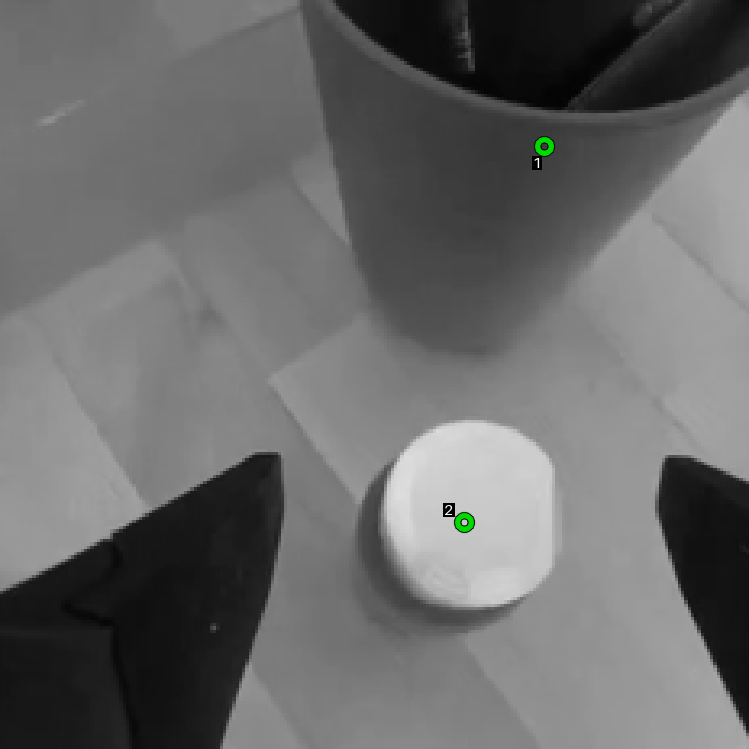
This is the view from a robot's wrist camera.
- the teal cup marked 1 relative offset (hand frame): Right by 8 mm; up by 51 mm; forward by 9 mm.
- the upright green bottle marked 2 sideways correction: Left by 3 mm.
